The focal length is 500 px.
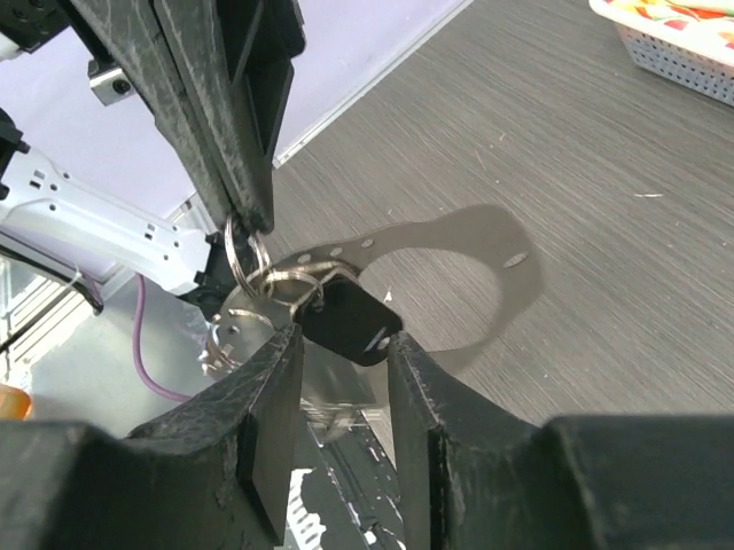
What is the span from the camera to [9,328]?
918 mm

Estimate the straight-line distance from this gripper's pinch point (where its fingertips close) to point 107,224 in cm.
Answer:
39.9

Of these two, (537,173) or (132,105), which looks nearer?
(537,173)

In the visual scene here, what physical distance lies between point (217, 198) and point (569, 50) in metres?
0.651

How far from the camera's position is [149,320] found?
2.474ft

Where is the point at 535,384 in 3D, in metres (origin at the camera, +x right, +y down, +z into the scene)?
(0.160, 0.105, 0.476)

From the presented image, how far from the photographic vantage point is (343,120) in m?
0.770

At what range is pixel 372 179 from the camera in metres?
0.688

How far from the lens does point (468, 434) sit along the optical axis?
7.3 cm

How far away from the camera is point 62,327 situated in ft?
2.775

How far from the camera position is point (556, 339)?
0.485m

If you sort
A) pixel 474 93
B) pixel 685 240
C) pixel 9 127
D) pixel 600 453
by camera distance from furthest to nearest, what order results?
1. pixel 474 93
2. pixel 685 240
3. pixel 9 127
4. pixel 600 453

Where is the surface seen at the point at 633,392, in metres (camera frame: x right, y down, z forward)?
(0.234, 0.103, 0.437)

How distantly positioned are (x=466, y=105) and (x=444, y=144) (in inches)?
2.58

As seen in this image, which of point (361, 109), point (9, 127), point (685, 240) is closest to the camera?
point (9, 127)

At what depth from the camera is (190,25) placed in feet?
0.390

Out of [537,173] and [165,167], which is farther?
[165,167]

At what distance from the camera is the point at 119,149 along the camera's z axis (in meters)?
0.733

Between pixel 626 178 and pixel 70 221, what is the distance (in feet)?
1.816

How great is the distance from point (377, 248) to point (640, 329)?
0.997 feet

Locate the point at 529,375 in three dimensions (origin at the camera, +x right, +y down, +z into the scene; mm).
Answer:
(157, 97, 482)

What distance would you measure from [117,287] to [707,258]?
82.4cm

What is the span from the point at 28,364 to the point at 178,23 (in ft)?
3.064

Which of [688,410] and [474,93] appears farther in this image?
[474,93]

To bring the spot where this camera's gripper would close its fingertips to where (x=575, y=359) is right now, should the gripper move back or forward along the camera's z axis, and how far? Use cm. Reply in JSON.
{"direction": "forward", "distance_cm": 32.2}

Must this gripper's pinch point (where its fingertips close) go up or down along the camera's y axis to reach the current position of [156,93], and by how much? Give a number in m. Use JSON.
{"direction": "up", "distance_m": 0.065}

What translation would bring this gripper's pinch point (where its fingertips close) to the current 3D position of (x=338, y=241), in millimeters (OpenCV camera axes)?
(-30, -65, 513)
